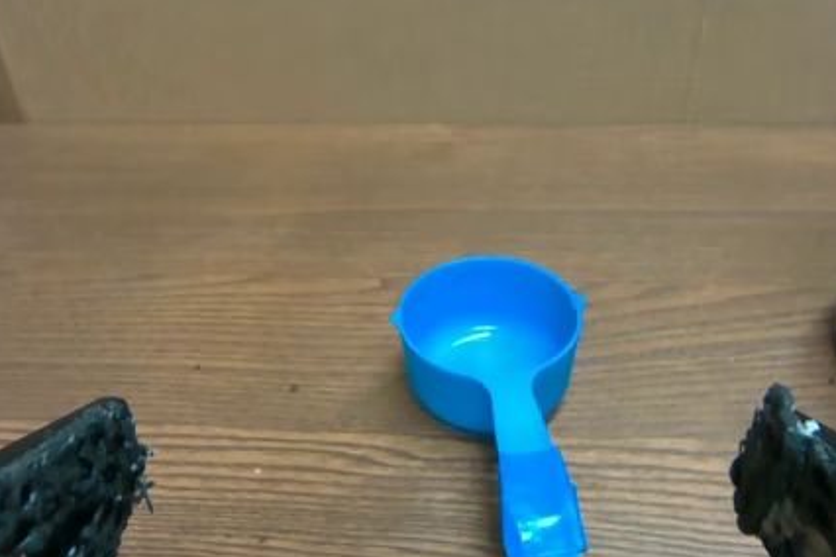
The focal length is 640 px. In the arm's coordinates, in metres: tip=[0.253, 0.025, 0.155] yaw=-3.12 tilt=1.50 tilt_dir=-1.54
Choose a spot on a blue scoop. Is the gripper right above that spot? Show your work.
Blue scoop: at (487, 316)
Where the gripper would land: below the picture
Offset right in the picture ≈ 0.016 m
Offset up in the picture ≈ 0.208 m
Picture right, in the arm's axes = (cos(yaw), sin(yaw)) = (cos(-3.12), sin(-3.12)) = (-1.000, -0.022)
Picture up, in the arm's axes = (-sin(yaw), cos(yaw)) = (0.022, -1.000)
Move = offset right × picture right + offset up × picture up = 0.016 × (-1.000, -0.022) + 0.208 × (0.022, -1.000) = (-0.011, -0.208) m
New position = tip + move = (0.253, 0.025) + (-0.011, -0.208) = (0.242, -0.183) m
Distance to move = √((-0.011)² + (-0.208)²) = 0.208 m
Lined up (within 0.02 m)? 0.208 ≥ 0.02, so no
